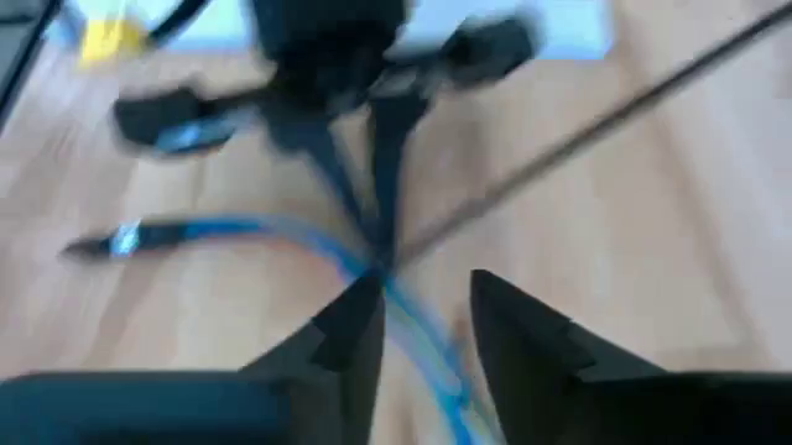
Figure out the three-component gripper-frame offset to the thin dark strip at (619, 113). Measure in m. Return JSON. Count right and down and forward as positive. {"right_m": 0.126, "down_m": -0.033, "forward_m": 0.153}
